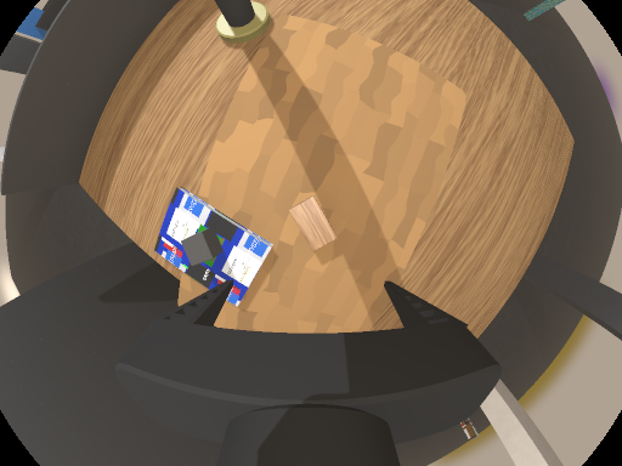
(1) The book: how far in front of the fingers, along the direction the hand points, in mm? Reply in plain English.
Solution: Roughly 159mm.
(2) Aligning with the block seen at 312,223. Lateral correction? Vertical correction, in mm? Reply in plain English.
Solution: Go 5mm right and 12mm up.
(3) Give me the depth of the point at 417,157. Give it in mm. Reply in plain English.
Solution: I'd say 296mm.
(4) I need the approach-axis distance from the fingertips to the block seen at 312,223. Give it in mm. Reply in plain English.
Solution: Roughly 149mm.
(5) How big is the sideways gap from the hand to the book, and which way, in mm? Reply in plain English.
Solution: 113mm left, more or less.
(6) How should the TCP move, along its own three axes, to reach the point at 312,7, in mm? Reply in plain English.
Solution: It needs 6mm right, 382mm up and 185mm forward.
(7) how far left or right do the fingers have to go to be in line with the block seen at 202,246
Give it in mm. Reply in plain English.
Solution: Maybe 142mm left.
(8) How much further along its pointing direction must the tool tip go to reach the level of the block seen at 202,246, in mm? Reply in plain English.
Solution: That'd be 120mm.
